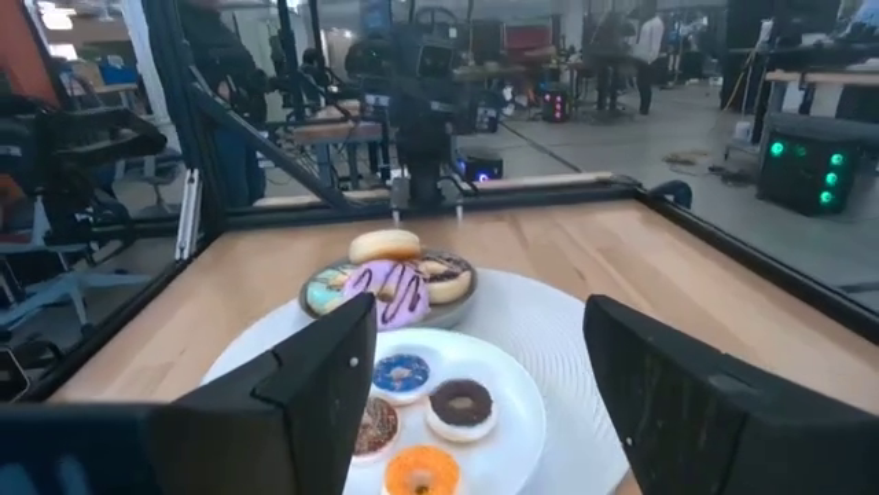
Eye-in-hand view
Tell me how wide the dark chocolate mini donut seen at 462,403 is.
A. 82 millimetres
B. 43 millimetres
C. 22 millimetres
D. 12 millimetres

B

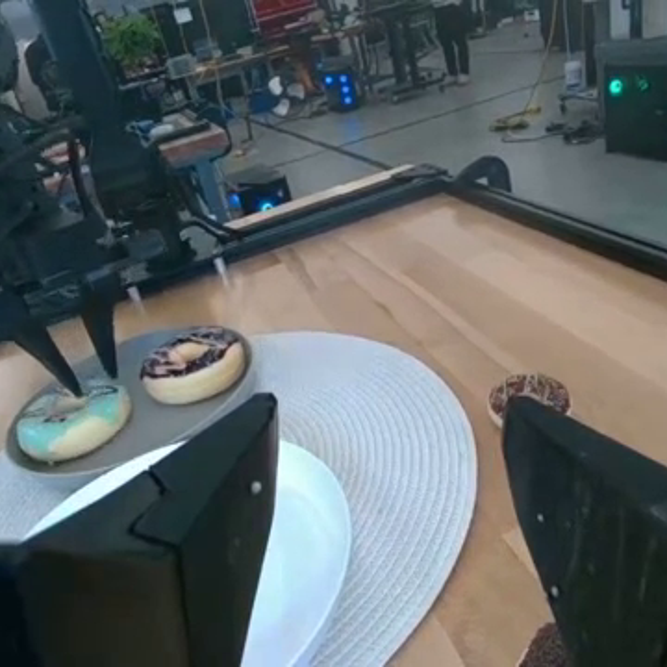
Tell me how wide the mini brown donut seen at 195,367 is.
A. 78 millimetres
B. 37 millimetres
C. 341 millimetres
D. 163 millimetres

A

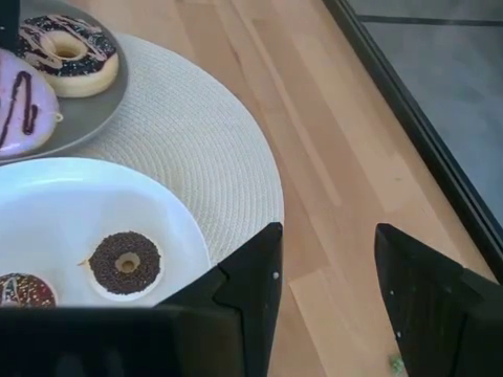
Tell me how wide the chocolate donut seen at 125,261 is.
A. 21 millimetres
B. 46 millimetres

B

